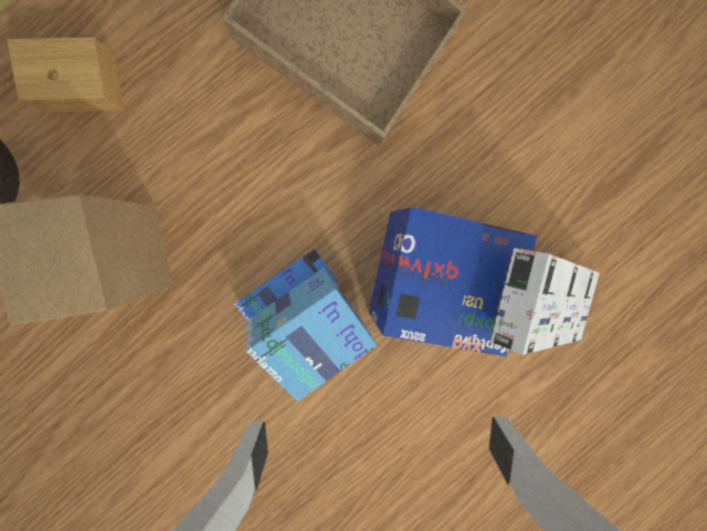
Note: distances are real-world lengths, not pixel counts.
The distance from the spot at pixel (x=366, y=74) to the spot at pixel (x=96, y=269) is 10.5in.
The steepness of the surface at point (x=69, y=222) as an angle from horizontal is 0°.
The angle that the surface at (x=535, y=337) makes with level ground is 36°.
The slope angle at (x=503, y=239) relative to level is 0°.
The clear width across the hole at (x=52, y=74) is 0.3in.
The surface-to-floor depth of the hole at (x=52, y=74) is 0.2in.
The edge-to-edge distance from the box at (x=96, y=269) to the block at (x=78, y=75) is 3.3in.
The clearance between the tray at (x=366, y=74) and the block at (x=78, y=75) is 3.9in.
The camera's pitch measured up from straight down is 9°.
